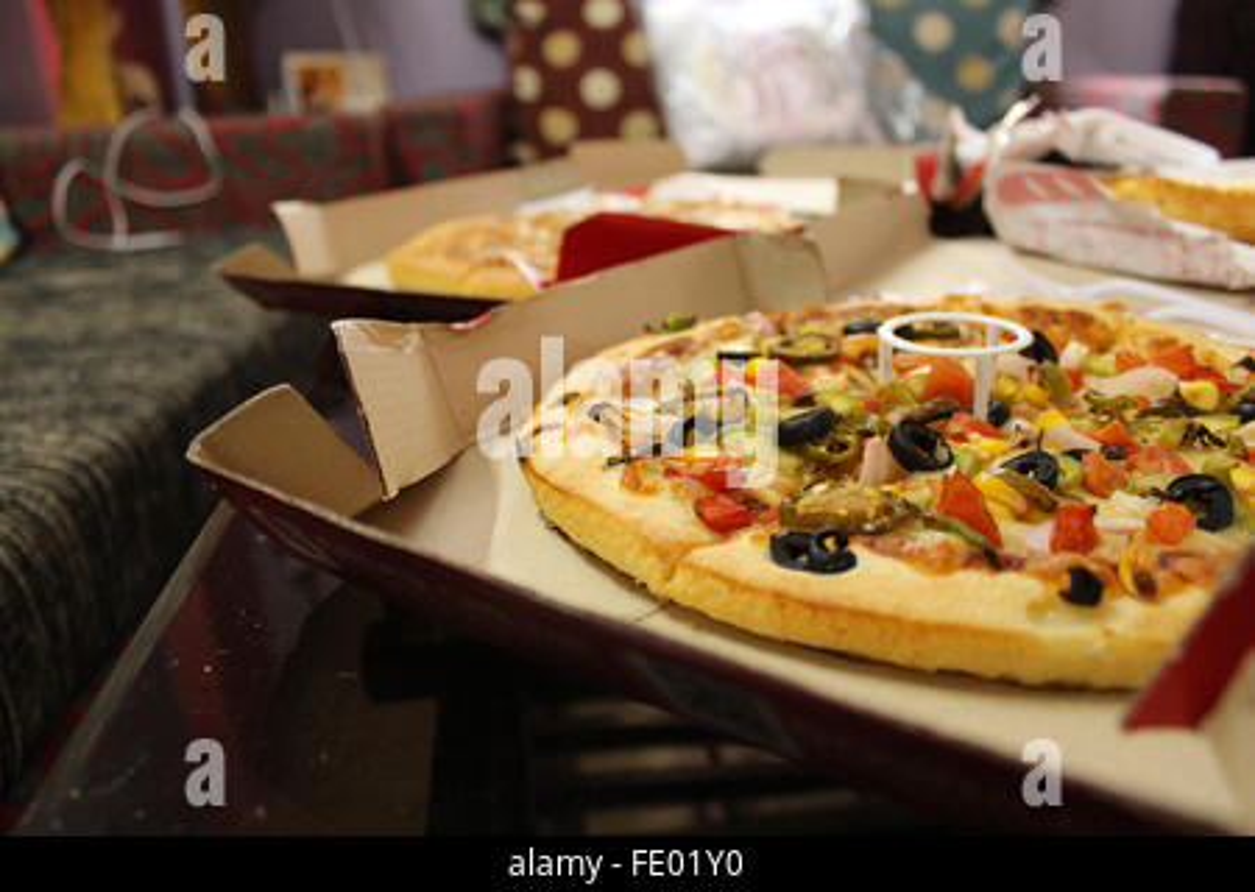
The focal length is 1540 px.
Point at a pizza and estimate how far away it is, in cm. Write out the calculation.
Location: (539, 243)
Endpoints: (389, 268), (790, 216)
Span in pixels = sqrt((790 - 389)^2 + (268 - 216)^2) = 404 px
Physical span ≈ 24.0 cm
Depth = focal length * physical span / span in pixels = 1540 * 24.0 / 404 = 91.5 cm
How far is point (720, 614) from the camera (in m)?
0.498
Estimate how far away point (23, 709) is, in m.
0.644
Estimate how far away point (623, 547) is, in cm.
52.7
